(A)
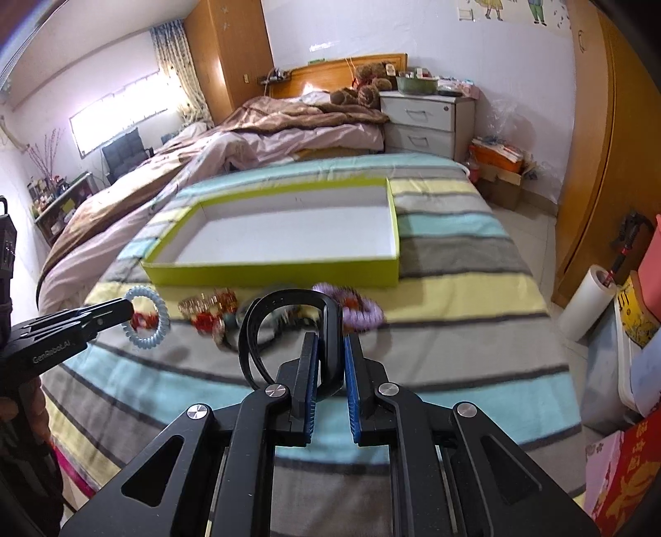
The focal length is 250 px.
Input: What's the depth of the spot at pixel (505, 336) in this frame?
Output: 0.15 meters.
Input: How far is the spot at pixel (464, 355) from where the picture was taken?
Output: 0.15 meters.
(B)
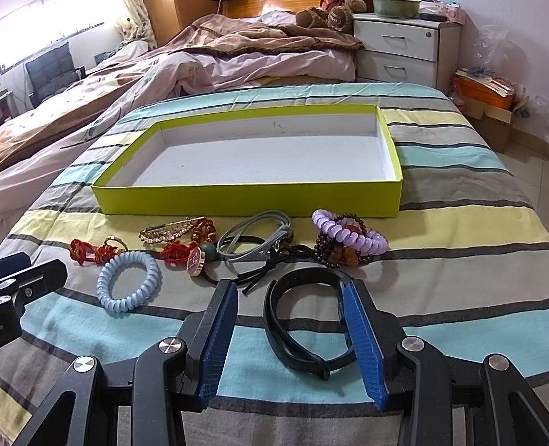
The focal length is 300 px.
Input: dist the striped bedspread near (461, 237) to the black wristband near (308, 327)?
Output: 0.13 meters.
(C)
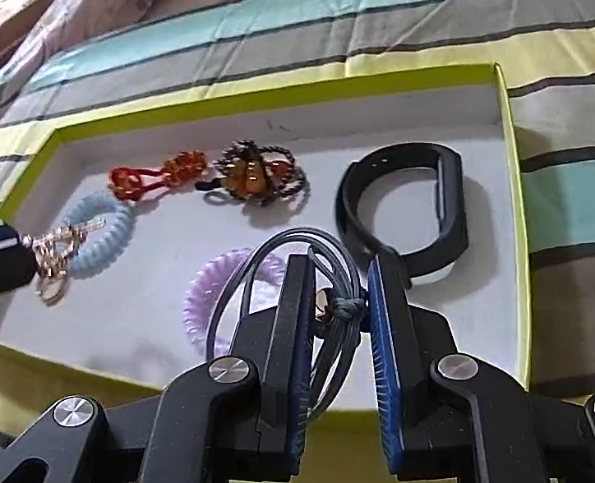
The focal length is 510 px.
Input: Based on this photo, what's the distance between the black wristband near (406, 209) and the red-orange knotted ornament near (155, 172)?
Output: 0.14 meters.
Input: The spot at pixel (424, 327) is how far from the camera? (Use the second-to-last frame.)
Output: 0.15 meters.
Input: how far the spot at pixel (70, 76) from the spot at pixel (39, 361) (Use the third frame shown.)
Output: 0.33 meters.
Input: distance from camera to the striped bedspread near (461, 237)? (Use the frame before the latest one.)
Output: 0.19 meters.
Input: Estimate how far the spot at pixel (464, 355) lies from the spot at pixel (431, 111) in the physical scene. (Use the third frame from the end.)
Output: 1.17 meters.
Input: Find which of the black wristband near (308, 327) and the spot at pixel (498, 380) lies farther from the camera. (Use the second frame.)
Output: The black wristband near (308, 327).
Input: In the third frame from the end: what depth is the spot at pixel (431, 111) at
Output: 0.91 meters.
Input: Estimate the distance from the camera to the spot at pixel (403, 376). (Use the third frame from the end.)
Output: 0.15 meters.
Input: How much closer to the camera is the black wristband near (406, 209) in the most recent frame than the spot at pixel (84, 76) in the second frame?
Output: 1.70 meters.
